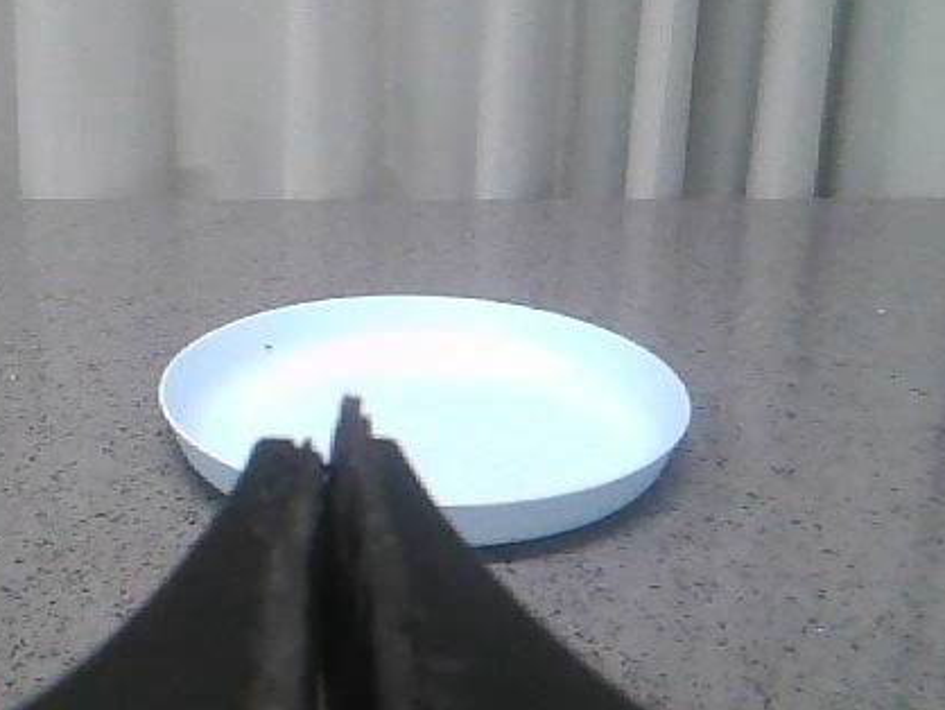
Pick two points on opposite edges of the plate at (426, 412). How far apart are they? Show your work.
Real size: about 18.0 cm
Edges: (173, 360), (669, 460)
Size in pixels = sqrt((669 - 173)^2 + (460 - 360)^2) = 506 px
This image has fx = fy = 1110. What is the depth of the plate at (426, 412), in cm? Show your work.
Depth = focal length * real size / size in pixels = 1110 * 18.0 / 506 = 39.5 cm
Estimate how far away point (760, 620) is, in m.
0.291
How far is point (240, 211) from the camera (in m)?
0.729
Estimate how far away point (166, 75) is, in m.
0.756
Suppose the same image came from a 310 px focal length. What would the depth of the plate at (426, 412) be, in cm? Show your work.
Depth = focal length * real size / size in pixels = 310 * 18.0 / 506 = 11.0 cm
